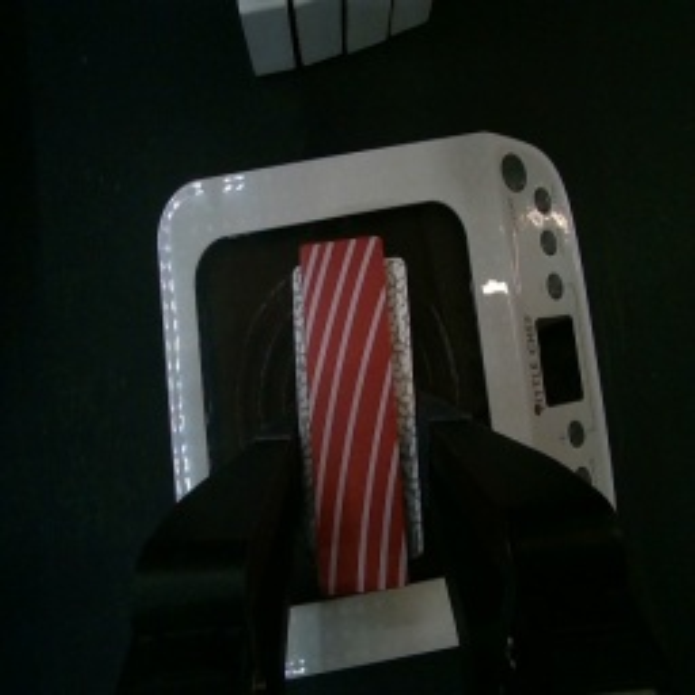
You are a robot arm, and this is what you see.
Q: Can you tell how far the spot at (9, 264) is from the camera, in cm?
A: 18.5 cm
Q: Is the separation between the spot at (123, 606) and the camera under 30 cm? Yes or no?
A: yes
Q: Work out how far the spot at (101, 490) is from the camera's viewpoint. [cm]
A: 17.8 cm
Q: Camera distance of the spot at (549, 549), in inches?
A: 2.8 in
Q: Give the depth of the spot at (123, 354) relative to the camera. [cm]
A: 18.2 cm
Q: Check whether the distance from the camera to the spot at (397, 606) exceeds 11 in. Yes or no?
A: no
